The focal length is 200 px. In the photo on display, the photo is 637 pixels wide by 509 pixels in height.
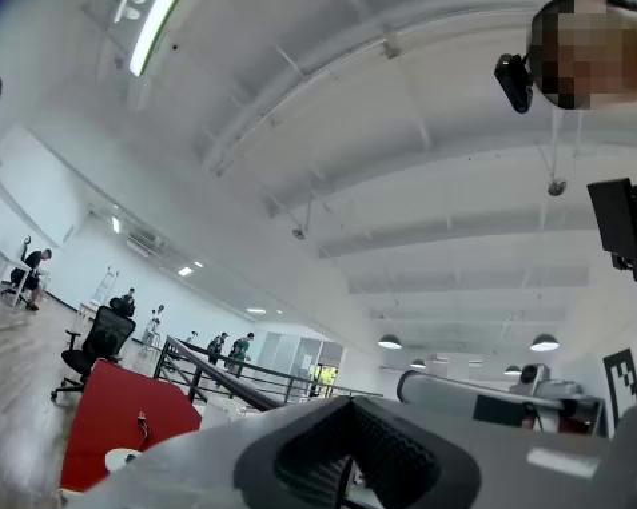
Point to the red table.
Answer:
(114, 421)

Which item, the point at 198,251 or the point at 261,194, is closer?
the point at 198,251

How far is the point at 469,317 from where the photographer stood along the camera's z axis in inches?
155.59

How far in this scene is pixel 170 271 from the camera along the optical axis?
5.00 metres

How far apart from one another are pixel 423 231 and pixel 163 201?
3.71 metres

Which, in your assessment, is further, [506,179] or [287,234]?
[287,234]

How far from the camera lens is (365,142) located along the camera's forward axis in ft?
7.09

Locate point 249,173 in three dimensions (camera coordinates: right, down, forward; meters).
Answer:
(-0.991, -1.178, 2.846)

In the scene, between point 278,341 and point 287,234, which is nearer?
point 287,234

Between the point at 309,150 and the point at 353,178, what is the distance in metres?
0.64

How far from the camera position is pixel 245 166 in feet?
9.28

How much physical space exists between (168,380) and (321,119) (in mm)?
3077

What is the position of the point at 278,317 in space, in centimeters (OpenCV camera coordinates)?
(-112.2, 168.7, 531.5)

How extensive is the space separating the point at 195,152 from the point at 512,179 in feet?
13.57

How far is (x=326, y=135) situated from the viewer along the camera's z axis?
2220 mm

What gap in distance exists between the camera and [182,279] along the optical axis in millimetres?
5175

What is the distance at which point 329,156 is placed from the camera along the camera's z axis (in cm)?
245.1

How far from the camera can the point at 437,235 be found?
2805 millimetres
